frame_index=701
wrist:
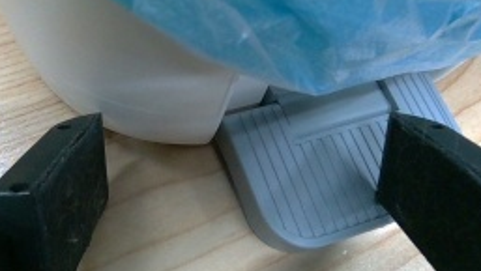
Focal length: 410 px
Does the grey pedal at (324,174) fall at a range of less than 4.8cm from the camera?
No
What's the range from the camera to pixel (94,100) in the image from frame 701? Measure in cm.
About 8.6cm
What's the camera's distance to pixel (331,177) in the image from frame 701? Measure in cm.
About 9.6cm
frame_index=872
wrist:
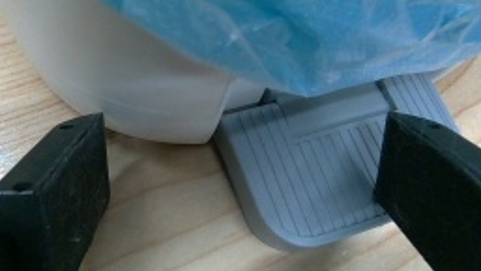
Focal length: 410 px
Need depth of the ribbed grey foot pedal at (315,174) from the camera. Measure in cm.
About 9.8cm
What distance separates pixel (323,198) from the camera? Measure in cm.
About 9.7cm
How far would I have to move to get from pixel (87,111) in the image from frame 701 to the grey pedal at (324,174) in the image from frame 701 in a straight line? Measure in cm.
About 5.7cm
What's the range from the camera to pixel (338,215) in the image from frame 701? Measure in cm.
About 9.4cm
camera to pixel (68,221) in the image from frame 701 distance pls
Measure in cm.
About 6.9cm
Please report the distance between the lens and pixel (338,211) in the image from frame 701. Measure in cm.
About 9.4cm
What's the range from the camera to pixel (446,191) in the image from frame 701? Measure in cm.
About 7.5cm
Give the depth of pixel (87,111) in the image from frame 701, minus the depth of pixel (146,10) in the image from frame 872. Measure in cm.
3.3cm
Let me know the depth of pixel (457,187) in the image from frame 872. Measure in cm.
About 7.2cm
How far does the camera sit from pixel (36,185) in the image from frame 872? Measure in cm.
About 5.9cm
